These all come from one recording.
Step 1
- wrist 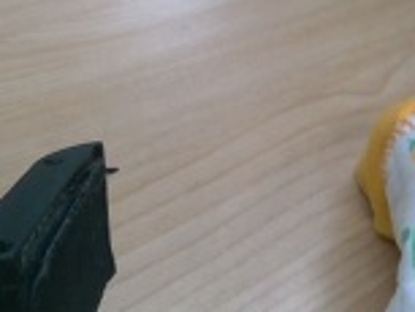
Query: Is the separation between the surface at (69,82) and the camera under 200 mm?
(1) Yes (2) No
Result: 2
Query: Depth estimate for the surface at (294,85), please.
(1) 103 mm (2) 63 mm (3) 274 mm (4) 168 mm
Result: 3
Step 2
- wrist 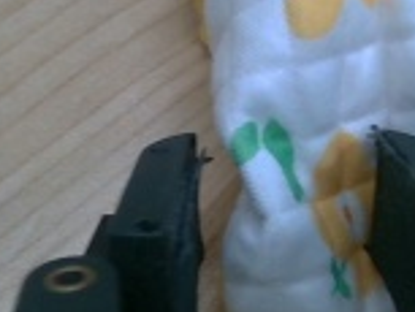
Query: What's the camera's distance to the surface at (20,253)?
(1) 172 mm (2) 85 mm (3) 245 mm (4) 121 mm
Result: 4
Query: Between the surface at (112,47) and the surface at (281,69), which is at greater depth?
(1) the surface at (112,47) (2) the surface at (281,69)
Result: 1
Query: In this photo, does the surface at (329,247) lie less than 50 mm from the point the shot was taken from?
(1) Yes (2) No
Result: 2
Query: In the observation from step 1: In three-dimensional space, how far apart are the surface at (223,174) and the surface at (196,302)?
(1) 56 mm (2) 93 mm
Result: 1
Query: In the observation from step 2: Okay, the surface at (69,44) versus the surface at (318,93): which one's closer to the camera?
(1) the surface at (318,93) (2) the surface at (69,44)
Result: 1
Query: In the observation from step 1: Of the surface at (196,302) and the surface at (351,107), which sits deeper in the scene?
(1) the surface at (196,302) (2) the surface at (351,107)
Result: 2
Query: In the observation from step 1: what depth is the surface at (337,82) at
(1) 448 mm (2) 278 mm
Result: 2
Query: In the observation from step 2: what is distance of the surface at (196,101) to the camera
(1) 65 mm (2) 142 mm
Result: 2
